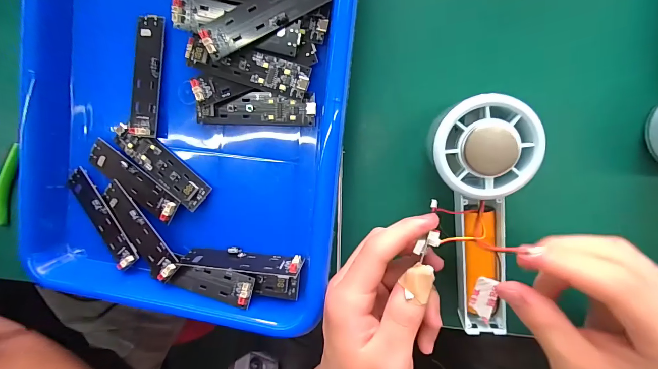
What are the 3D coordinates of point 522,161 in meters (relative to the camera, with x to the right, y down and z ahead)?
(0.109, -0.013, 0.185)

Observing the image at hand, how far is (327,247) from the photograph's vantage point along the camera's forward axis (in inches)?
8.86

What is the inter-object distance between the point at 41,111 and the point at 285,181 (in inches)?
7.73

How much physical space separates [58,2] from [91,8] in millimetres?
23

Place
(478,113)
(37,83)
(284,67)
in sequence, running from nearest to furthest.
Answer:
(478,113) < (284,67) < (37,83)

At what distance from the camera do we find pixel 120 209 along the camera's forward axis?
275 mm

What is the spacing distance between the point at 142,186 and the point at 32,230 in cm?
9.4

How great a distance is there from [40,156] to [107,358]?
37.8cm

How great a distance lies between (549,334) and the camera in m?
0.177

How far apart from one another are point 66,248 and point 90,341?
0.881 ft

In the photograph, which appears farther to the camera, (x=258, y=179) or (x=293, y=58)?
(x=258, y=179)

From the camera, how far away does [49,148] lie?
266 mm

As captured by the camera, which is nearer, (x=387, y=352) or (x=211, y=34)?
(x=387, y=352)

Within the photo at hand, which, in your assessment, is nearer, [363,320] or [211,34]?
[363,320]

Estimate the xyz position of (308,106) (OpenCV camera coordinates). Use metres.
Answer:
(-0.014, -0.055, 0.235)

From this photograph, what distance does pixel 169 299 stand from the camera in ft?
0.817

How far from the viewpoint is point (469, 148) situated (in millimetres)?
184

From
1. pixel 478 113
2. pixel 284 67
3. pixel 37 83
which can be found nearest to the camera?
pixel 478 113

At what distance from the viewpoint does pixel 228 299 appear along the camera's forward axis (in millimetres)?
249

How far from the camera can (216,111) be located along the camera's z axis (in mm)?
250

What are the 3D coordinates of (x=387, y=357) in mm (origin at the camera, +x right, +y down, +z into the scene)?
(32, 96, 185)

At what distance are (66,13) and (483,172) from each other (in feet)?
1.091

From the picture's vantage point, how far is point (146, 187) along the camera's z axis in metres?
0.264
